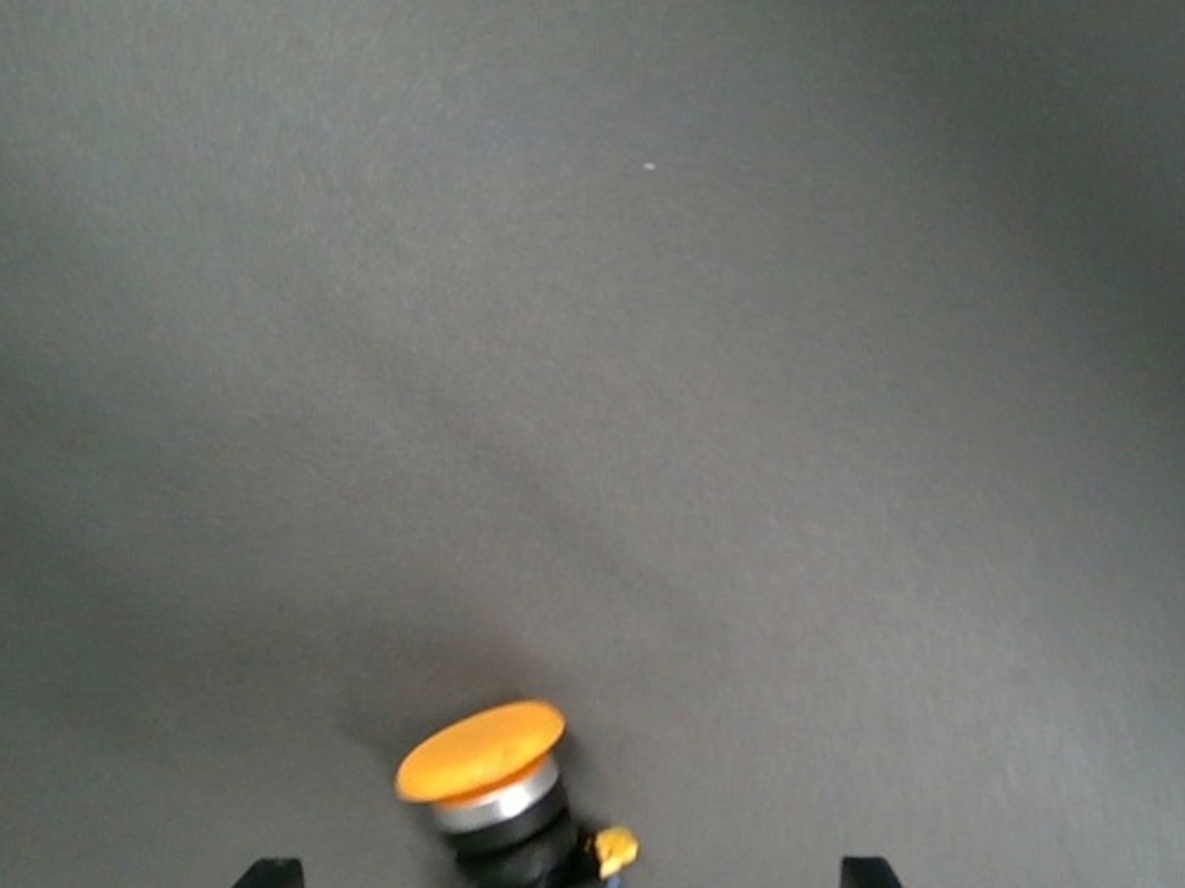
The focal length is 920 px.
Quick one: depth of the yellow button seen at <495, 747>? No need to be exact.
8 inches
